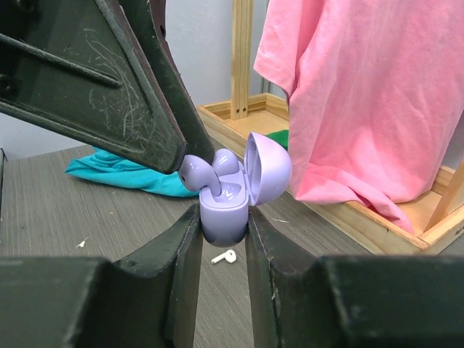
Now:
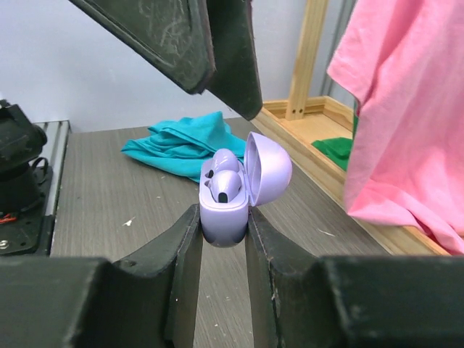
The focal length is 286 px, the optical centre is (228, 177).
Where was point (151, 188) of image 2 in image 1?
[102, 205]
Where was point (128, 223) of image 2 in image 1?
[82, 244]
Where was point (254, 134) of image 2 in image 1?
moved
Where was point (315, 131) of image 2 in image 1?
[259, 127]
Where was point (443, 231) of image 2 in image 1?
[380, 201]
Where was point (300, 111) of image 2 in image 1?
[243, 110]
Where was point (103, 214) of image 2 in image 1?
[52, 239]
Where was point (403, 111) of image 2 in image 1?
[327, 96]
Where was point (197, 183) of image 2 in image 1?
[150, 192]
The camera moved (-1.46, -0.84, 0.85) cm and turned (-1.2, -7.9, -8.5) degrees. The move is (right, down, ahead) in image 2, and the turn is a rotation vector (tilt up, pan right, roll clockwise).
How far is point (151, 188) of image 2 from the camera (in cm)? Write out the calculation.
Match in image 1: (102, 205)
Lens distortion: small
Without the rotation = (102, 205) rotated by (1.2, 7.9, 8.5) degrees = (145, 183)
Shift in x = 145 - 151 = -6 px, too small to triangulate
Depth by eye: about 48.5 cm
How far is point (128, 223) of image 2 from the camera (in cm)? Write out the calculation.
Match in image 1: (82, 244)
Lens distortion: small
Without the rotation = (82, 244) rotated by (1.2, 7.9, 8.5) degrees = (122, 216)
Shift in y = 216 - 223 = -7 px, too small to triangulate
Depth by eye: about 41.4 cm
